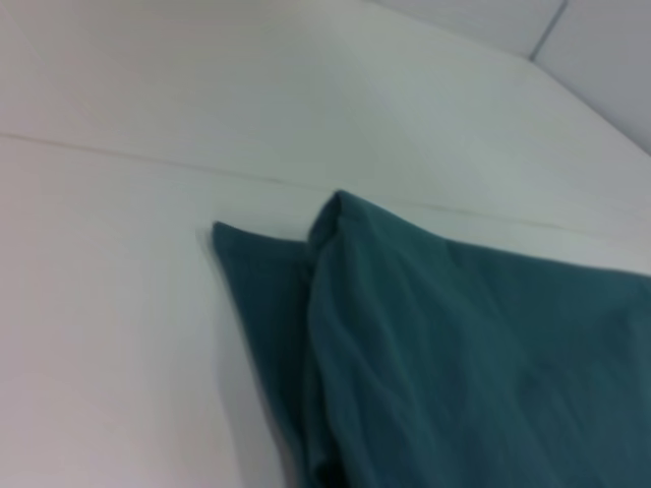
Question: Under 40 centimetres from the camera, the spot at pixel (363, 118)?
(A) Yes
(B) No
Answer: B

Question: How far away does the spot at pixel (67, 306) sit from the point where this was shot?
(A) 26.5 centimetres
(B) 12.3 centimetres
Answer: A

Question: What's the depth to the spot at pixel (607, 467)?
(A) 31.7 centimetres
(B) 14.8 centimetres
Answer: A

